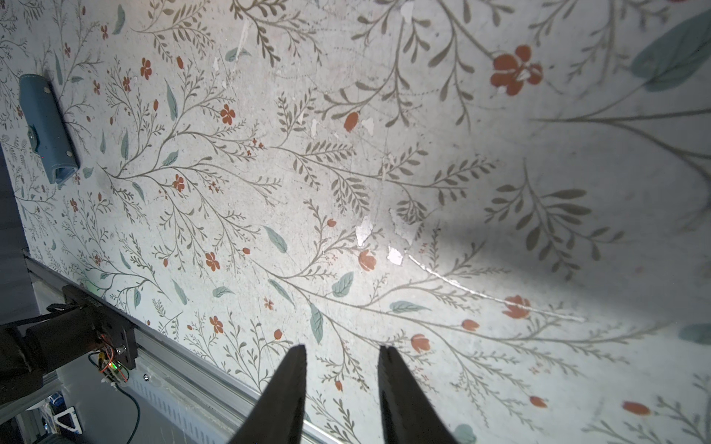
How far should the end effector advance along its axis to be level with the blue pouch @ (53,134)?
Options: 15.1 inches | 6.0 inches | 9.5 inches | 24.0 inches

9.5 inches

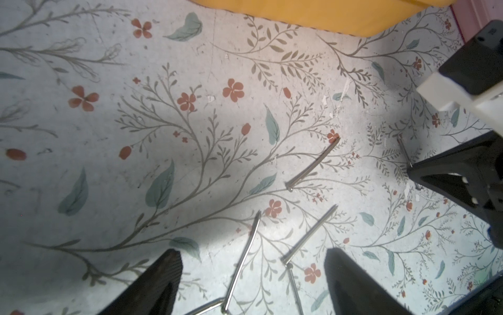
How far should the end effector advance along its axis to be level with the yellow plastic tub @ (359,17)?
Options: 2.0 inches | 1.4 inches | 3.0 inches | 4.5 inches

4.5 inches

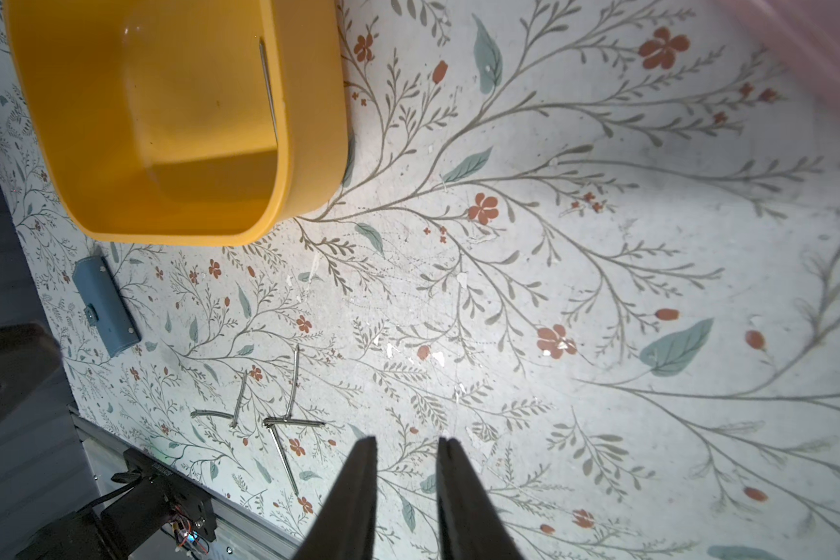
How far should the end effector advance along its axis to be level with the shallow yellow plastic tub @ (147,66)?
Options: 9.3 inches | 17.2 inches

9.3 inches

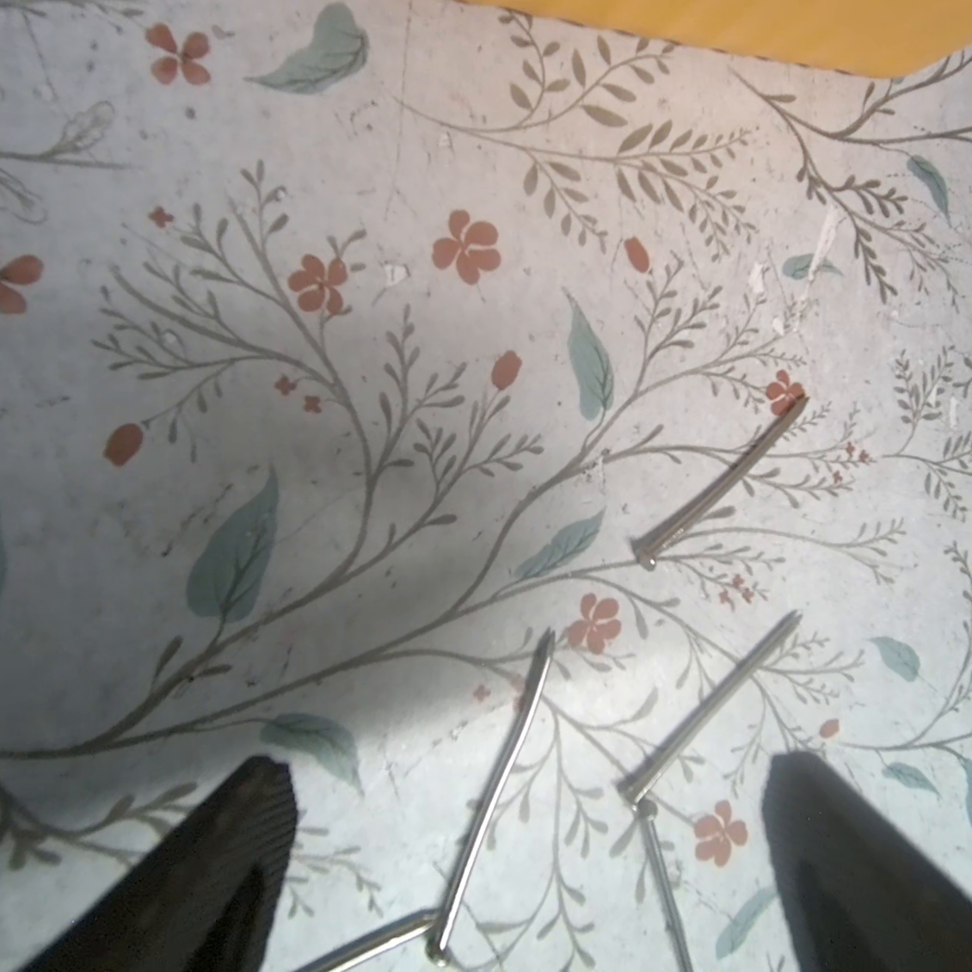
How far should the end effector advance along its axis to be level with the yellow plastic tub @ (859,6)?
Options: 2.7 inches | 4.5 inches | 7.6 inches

4.5 inches

